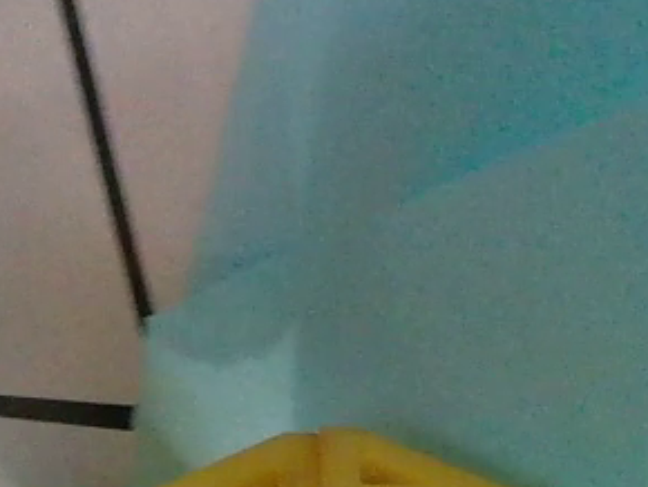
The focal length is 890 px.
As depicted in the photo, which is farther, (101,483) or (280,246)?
(101,483)

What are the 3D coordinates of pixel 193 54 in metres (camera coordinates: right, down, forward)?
(-0.016, -0.023, 0.103)

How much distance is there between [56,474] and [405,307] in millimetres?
80

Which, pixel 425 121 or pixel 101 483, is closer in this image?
pixel 425 121

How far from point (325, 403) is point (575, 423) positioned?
1.19 inches

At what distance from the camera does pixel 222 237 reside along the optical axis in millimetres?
109

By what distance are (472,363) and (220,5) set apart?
0.05 m

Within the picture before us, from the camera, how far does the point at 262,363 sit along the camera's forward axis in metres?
0.11

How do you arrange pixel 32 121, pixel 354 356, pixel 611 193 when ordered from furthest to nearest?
pixel 32 121, pixel 354 356, pixel 611 193

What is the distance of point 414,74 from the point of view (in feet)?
0.29

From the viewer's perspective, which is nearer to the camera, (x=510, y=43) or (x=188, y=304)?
(x=510, y=43)

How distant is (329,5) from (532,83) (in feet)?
0.08

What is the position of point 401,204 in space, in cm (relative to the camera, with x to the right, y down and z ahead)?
(0.8, -0.4, 9.2)

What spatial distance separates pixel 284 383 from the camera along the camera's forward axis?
107 millimetres

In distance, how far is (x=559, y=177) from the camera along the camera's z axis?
0.262ft

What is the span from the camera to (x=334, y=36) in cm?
9.2

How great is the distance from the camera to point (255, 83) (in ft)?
0.33

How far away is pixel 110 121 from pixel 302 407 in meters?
0.04

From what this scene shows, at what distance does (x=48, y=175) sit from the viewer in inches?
4.97

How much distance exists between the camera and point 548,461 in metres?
0.09

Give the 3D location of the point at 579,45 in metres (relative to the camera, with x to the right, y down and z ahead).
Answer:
(0.023, -0.017, 0.077)

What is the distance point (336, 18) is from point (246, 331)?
4.0 centimetres

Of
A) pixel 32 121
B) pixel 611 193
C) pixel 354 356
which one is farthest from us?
pixel 32 121
